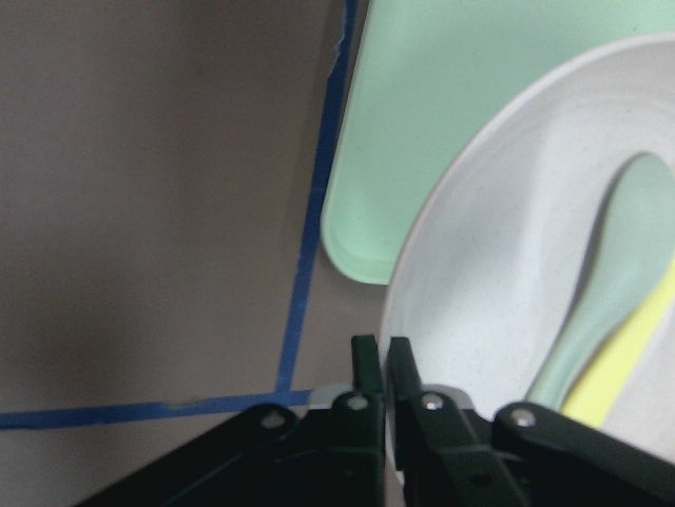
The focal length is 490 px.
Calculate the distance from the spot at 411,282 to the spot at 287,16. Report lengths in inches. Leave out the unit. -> 6.1
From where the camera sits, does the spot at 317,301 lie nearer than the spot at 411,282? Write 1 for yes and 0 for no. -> 0
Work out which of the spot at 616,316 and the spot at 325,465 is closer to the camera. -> spot at 325,465
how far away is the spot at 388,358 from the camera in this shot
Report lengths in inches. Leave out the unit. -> 5.5
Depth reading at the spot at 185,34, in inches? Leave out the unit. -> 8.7
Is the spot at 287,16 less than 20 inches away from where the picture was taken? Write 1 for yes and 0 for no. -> 1
